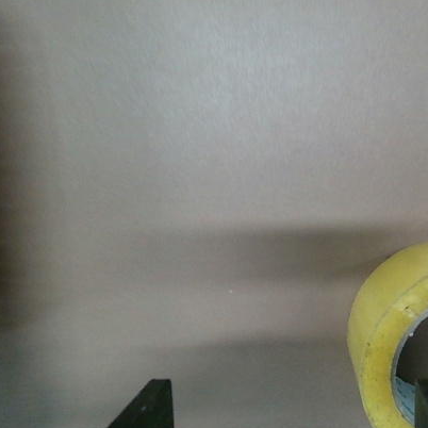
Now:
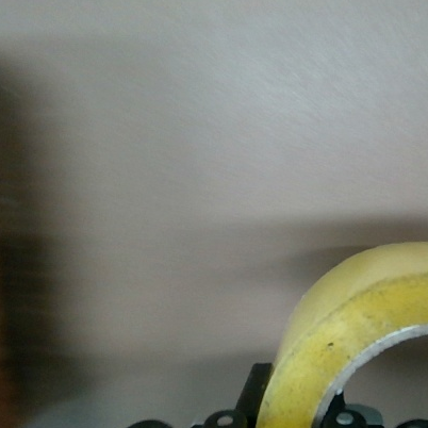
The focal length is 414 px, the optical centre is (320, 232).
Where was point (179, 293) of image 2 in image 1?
[140, 219]
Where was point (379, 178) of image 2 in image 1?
[317, 121]
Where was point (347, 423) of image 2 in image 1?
on the gripper
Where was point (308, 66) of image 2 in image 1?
[259, 23]
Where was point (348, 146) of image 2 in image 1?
[292, 93]
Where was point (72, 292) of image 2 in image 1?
[36, 218]
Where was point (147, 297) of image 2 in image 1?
[109, 223]
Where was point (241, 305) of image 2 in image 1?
[197, 230]
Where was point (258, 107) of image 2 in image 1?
[215, 55]
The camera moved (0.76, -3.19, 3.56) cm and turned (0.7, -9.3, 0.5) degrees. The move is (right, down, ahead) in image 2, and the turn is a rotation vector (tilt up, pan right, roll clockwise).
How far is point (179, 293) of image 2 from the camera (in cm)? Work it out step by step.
Same point in image 1: (140, 219)
Lens distortion: small
Without the rotation = (140, 219) rotated by (-0.7, 9.3, -0.5) degrees = (215, 226)
Shift in y = 226 − 293 = -67 px
Pixels from centre = 226 − 232 = -6 px
Depth = (focal length × move down − pixels from centre × move ahead) / shift = (414 × (-3.19) − (-6) × 3.56) / (-67) = (-1320.66 − (-21.36)) / (-67) = -1299.3 / (-67) = 19.4 cm
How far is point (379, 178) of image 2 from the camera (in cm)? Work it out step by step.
Same point in image 1: (317, 121)
Lens distortion: small
Without the rotation = (317, 121) rotated by (-0.7, 9.3, -0.5) degrees = (384, 125)
Shift in y = 125 − 178 = -53 px
Pixels from centre = 125 − 232 = -107 px
Depth = (focal length × move down − pixels from centre × move ahead) / shift = (414 × (-3.19) − (-107) × 3.56) / (-53) = (-1320.66 − (-380.92)) / (-53) = -939.74 / (-53) = 17.7 cm
